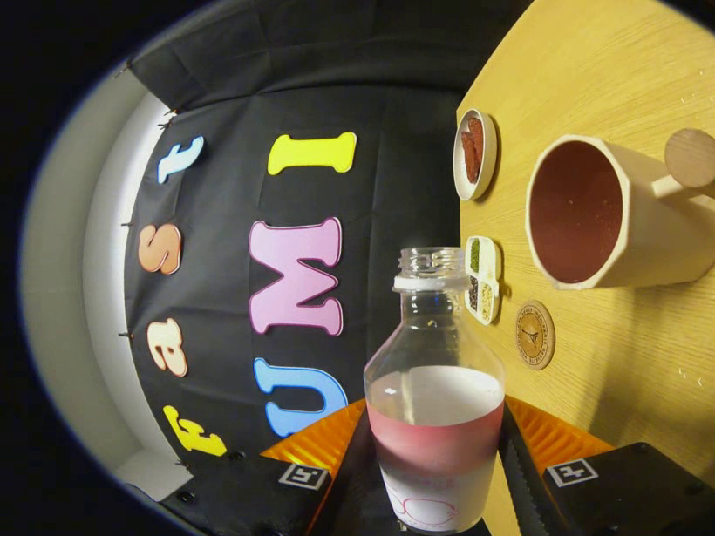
Q: If you measured straight from the surface at (223, 414) to the small round coaster at (535, 333) with a ruler, what would you get in meters?
A: 0.981 m
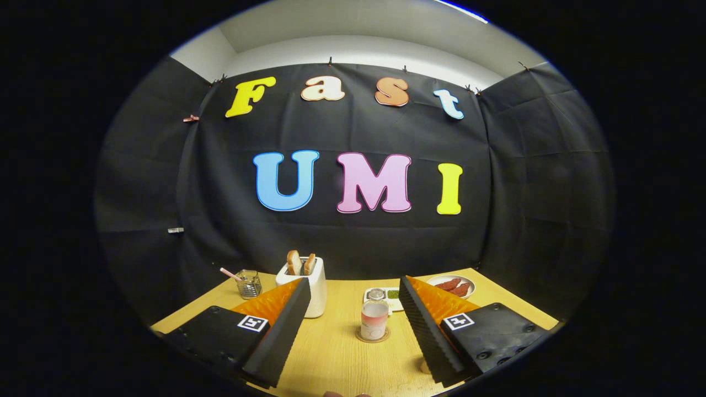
Q: If you measured straight from the surface at (353, 264) to the small white rectangular dish at (390, 295) with a ruler, what would you get in meters?
A: 0.261 m
